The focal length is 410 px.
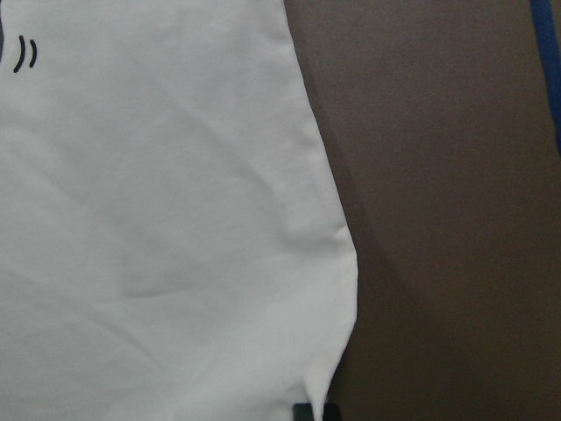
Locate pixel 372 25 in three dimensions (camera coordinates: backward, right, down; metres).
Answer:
(-0.220, 0.049, -0.100)

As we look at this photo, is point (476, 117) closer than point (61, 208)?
Yes

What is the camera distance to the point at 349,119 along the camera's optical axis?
0.721 ft

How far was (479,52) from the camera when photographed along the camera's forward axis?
214mm

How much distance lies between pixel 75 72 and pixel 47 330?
15.1 cm

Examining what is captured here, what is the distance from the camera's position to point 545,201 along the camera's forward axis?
0.679 feet

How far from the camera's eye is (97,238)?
0.233 meters

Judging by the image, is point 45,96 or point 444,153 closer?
point 444,153

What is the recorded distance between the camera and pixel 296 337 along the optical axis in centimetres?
21.0

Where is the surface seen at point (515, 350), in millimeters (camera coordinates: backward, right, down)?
(-206, 119, 72)

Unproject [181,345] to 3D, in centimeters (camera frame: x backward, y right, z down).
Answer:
(-22.5, -5.6, 7.5)

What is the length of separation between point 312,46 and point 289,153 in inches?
2.39

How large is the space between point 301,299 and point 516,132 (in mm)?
142

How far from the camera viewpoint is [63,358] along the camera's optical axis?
0.232 meters

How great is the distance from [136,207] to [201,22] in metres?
0.111

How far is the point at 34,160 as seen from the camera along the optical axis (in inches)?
9.39

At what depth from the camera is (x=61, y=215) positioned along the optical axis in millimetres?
236

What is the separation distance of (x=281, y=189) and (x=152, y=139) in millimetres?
80

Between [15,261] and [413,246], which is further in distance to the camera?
[15,261]

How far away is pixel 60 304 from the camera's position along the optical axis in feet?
0.766

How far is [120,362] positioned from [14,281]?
80 mm
